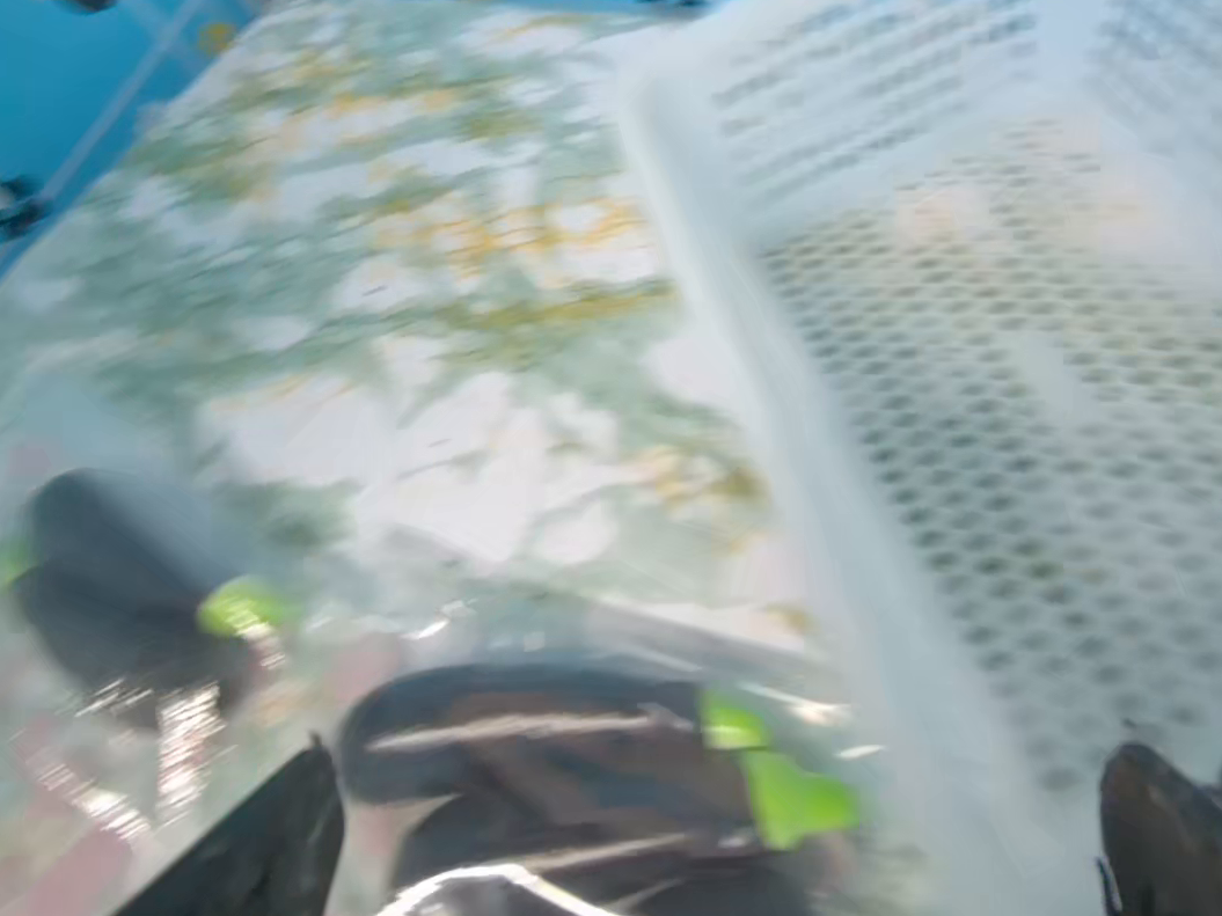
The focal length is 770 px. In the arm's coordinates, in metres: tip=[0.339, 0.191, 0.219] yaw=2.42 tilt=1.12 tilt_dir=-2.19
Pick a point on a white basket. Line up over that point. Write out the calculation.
White basket: at (1207, 314)
Going straight down, the gripper lands at: (825, 910)
Error right in the image ~ 0.184 m
Error up in the image ~ 0.202 m
Image right, in the arm's axes = (cos(yaw), sin(yaw)) = (cos(2.42), sin(2.42)) = (-0.751, 0.661)
Image up, in the arm's axes = (-sin(yaw), cos(yaw)) = (-0.661, -0.751)
Move = error right * image right + error up * image up = 0.184 * (-0.751, 0.661) + 0.202 * (-0.661, -0.751) = (-0.272, -0.030) m
New position = tip + move = (0.339, 0.191) + (-0.272, -0.030) = (0.067, 0.161) m
Distance to move = sqrt((-0.272)**2 + (-0.030)**2) = 0.274 m
Lined up before moving (within 0.02 m)? 0.274 >= 0.02, so no
